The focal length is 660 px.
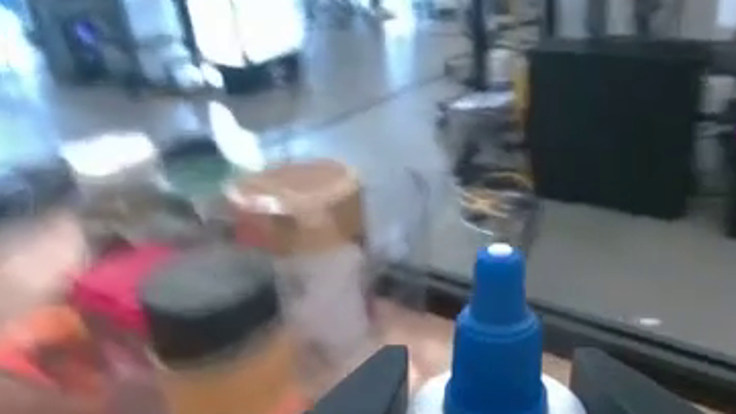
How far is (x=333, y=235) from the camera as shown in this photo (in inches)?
10.92

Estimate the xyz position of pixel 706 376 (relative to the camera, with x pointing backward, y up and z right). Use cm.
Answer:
(-29.4, -8.0, 16.1)

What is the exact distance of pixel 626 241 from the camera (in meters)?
2.136

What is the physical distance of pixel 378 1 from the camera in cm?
472.4

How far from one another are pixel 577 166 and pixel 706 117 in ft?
1.606

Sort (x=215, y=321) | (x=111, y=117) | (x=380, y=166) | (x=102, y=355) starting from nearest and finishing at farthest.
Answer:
1. (x=215, y=321)
2. (x=102, y=355)
3. (x=380, y=166)
4. (x=111, y=117)

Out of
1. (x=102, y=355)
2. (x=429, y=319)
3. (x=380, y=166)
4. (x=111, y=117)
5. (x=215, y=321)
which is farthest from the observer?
(x=111, y=117)

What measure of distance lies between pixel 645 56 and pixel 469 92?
4.596 feet

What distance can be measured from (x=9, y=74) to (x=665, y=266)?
14.163 ft

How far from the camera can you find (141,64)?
14.508ft

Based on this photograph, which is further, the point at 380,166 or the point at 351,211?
the point at 380,166

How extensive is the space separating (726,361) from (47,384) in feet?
1.053

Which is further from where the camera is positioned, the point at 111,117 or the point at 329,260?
the point at 111,117

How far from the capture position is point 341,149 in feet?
10.242

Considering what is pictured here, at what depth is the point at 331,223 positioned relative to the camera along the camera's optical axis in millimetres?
276

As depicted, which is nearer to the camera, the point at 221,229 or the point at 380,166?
the point at 221,229

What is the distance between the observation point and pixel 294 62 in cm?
436.9

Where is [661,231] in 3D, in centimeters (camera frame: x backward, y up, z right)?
(-216.7, -8.1, 100.2)

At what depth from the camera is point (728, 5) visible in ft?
7.884

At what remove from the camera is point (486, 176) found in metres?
2.599

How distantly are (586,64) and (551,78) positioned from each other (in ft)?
0.404

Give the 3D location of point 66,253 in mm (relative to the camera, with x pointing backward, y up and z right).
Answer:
(-531, -37, -229)

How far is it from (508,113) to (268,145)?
46.22 inches
